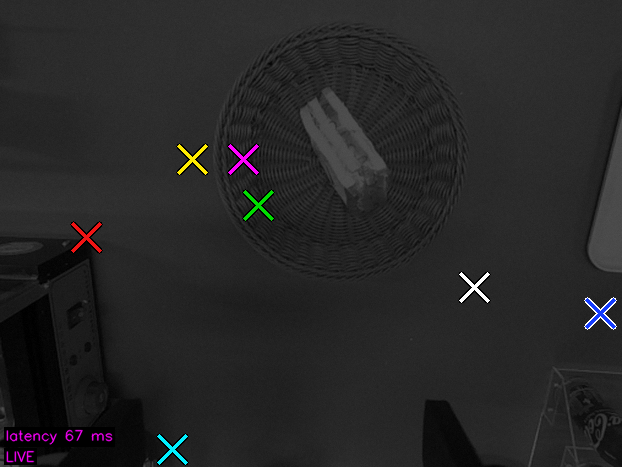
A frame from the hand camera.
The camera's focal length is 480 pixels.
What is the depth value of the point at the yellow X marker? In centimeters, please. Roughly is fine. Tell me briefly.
Around 61 cm.
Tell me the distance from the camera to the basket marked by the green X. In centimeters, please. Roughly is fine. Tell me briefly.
Depth: 60 cm.
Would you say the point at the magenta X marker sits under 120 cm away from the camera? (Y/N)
Y
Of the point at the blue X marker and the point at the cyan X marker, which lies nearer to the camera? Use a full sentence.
The point at the blue X marker is closer to the camera.
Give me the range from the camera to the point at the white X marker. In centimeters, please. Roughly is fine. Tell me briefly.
About 63 cm from the camera.
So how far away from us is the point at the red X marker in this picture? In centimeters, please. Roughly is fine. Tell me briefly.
Roughly 65 cm.
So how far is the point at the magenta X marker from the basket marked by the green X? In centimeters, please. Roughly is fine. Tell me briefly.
roughly 6 cm
